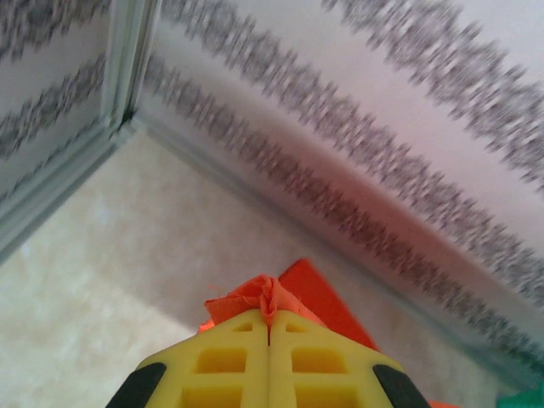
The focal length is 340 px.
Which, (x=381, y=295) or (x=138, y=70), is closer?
(x=138, y=70)

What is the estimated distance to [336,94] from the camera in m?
0.400

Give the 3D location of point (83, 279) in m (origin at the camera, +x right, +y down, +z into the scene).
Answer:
(-0.224, 0.089, 0.407)

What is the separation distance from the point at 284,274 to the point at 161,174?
0.245 meters

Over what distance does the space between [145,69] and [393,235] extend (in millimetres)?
460

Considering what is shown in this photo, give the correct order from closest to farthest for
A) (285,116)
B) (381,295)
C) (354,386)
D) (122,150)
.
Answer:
1. (354,386)
2. (285,116)
3. (122,150)
4. (381,295)

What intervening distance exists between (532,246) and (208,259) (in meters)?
0.449

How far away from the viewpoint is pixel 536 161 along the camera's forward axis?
1.192 ft

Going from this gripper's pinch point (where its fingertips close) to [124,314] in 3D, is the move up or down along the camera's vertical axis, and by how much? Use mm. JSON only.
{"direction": "down", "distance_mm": 100}

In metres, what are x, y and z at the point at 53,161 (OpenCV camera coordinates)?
(-0.299, -0.063, 0.464)

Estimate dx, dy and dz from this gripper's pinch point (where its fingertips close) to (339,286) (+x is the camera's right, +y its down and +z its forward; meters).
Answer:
(0.126, 0.105, 0.487)

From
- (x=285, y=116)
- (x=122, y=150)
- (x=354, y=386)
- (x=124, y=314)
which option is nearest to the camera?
(x=354, y=386)

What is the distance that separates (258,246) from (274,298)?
1.481ft

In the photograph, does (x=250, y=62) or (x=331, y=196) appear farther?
(x=331, y=196)

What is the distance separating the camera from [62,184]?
447 mm

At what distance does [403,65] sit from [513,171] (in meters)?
0.183

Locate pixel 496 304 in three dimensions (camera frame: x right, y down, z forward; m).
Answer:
(0.395, 0.168, 0.567)

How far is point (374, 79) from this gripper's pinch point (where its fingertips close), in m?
0.347

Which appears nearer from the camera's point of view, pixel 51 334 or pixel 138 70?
pixel 51 334

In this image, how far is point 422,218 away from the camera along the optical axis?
0.491 meters

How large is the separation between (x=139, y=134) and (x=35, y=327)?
298 millimetres

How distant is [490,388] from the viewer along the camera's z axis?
0.649m

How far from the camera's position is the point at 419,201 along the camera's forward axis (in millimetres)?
470

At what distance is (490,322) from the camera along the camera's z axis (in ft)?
2.000

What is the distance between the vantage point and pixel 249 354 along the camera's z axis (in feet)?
0.222

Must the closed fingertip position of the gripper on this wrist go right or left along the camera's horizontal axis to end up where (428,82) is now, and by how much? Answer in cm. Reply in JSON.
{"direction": "right", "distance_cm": 17.0}

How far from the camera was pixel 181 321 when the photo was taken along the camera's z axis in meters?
0.439
